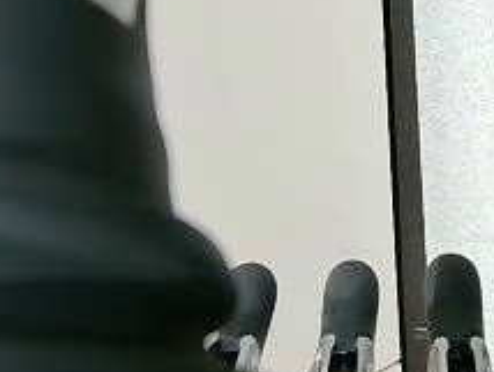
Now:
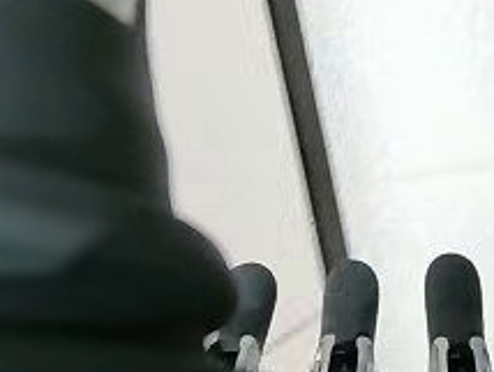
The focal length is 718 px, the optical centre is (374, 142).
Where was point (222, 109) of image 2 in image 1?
[330, 143]
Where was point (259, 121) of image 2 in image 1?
[361, 157]
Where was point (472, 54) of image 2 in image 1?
out of view
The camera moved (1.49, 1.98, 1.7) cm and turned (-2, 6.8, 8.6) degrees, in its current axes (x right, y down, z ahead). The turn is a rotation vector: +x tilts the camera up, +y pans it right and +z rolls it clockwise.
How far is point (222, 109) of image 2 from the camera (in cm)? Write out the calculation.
Same point in image 1: (330, 143)
Lens distortion: small
With the camera's turn undone = (330, 143) rotated by (2, -6.8, -8.6) degrees = (242, 131)
Parallax in y = 131 - 109 = 22 px
Pixels from centre = 131 - 142 = -11 px
Depth = (focal length × move down - pixels from centre × move ahead) / parallax = (718 × 1.98 - (-11) × 1.7) / 22 = (1421.64 - (-18.7)) / 22 = 1440.34 / 22 = 65.5 cm
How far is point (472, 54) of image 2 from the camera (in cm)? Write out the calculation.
Same point in image 1: out of view, so can't triangulate
Estimated depth ≈ 63.2 cm
